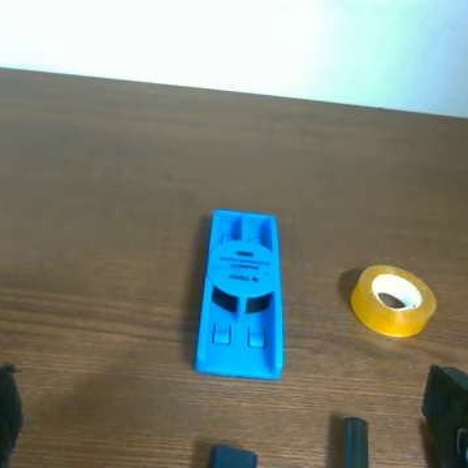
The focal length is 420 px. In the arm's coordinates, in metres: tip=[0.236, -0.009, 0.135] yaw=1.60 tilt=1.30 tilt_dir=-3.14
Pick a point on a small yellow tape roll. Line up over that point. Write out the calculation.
Small yellow tape roll: pixel (395, 299)
Where the gripper would land: below the picture
Error right in the picture ≈ 0.144 m
Error up in the picture ≈ 0.164 m
Picture right, in the arm's axes = (cos(yaw), sin(yaw)) = (cos(1.60), sin(1.60)) = (-0.029, 1.000)
Picture up, in the arm's axes = (-sin(yaw), cos(yaw)) = (-1.000, -0.029)
Move = error right × picture right + error up × picture up = 0.144 × (-0.029, 1.000) + 0.164 × (-1.000, -0.029) = (-0.168, 0.139) m
Target = tip + move = (0.236, -0.009) + (-0.168, 0.139) = (0.068, 0.130) m
Length of the move = √((-0.168)² + 0.139²) = 0.218 m
Lined up before the move (within 0.02 m)? 0.218 ≥ 0.02, so no
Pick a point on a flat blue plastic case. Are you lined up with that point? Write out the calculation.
Flat blue plastic case: pixel (242, 310)
Where the gripper would land: below the picture
Error right in the picture ≈ 0.024 m
Error up in the picture ≈ 0.129 m
Picture right, in the arm's axes = (cos(yaw), sin(yaw)) = (cos(1.60), sin(1.60)) = (-0.029, 1.000)
Picture up, in the arm's axes = (-sin(yaw), cos(yaw)) = (-1.000, -0.029)
Move = error right × picture right + error up × picture up = 0.024 × (-0.029, 1.000) + 0.129 × (-1.000, -0.029) = (-0.130, 0.020) m
Target = tip + move = (0.236, -0.009) + (-0.130, 0.020) = (0.106, 0.011) m
Length of the move = √((-0.130)² + 0.020²) = 0.132 m
Lined up (within 0.02 m)? 0.132 ≥ 0.02, so no
